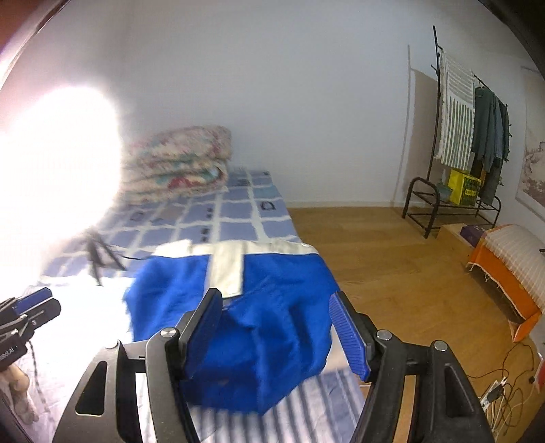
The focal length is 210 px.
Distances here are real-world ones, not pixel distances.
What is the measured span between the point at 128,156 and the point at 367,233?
4.807 ft

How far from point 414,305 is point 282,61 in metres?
1.598

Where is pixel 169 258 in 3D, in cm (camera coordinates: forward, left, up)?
(35.5, 19.5, -4.5)

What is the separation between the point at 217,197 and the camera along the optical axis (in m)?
0.914

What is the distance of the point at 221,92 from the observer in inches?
42.76

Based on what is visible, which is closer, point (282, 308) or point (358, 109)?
point (282, 308)

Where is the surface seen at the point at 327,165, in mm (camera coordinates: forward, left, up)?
(1466, -395, 507)

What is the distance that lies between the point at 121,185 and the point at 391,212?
192.3cm

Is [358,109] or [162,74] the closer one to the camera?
[162,74]

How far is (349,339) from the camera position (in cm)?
8.1

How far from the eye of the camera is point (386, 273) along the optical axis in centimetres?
95.7

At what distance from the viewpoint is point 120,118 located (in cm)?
97.8

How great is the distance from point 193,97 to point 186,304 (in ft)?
4.290

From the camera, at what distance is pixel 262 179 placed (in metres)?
1.174

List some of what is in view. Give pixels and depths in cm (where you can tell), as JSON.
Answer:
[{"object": "folded quilt", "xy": [181, 157], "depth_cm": 85.1}, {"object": "orange bench", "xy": [511, 269]}, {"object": "clothes rack", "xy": [477, 130]}]

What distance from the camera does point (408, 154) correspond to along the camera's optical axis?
1.471 metres

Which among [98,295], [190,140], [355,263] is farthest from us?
[355,263]

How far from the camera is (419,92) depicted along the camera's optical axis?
115.8cm
